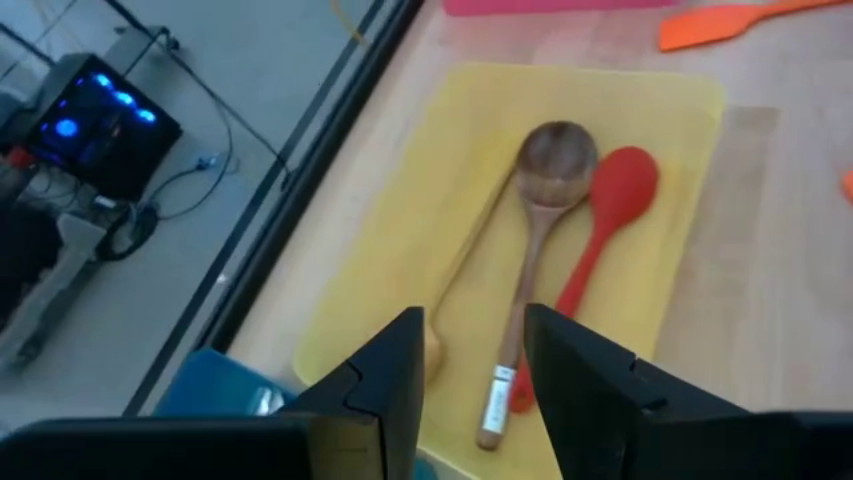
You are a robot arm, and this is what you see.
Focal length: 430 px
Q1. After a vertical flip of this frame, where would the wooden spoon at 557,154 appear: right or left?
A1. right

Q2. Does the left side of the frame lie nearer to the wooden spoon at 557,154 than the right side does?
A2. no

